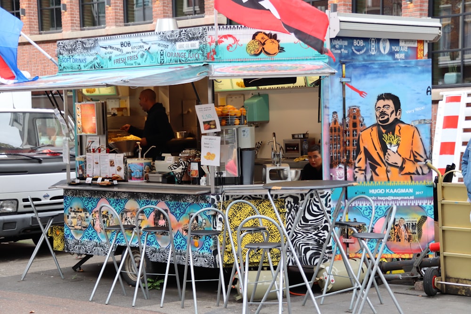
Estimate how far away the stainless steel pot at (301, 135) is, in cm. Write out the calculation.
Opposite edges: (291, 137), (308, 134)
Real span ≈ 26.8 cm
Span in pixels = √((308 − 291)² + (137 − 134)²) = 17 px
Focal length ≈ 650 px
Depth = focal length × real span / span in pixels = 650 × 26.8 / 17 = 1024.7 cm
